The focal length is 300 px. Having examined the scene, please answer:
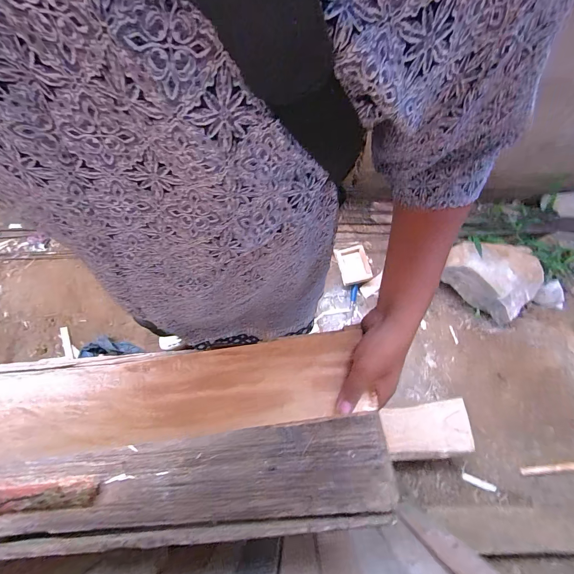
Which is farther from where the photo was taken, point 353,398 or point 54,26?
point 353,398

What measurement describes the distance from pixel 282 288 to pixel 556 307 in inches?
56.34

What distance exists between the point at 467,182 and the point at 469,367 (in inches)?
47.67

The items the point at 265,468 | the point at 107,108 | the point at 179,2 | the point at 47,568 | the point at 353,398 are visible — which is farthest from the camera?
the point at 47,568

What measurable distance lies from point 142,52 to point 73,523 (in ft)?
2.490

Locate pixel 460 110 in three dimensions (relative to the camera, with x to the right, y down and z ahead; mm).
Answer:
(113, -114, 197)

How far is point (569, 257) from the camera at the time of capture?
127.6 centimetres

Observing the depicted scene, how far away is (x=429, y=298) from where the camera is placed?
334mm

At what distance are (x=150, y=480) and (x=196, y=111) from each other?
0.654 m

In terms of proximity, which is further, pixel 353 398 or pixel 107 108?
pixel 353 398

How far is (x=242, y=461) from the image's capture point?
22.39 inches

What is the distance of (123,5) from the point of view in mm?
116

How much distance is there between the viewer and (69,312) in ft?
4.176

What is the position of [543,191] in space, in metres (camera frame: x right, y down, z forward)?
(1.138, -0.423, 1.347)

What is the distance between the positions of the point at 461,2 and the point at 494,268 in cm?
127.8

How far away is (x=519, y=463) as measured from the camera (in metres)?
1.106

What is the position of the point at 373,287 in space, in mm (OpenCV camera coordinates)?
(387, 3, 1366)

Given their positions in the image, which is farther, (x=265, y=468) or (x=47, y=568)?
(x=47, y=568)

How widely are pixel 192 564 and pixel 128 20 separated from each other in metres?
0.926

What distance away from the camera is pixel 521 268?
1223 millimetres

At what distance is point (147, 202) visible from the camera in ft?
0.678

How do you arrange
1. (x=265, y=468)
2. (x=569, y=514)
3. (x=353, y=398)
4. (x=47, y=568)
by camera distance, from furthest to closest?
(x=569, y=514), (x=47, y=568), (x=265, y=468), (x=353, y=398)

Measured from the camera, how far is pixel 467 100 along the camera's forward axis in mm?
192
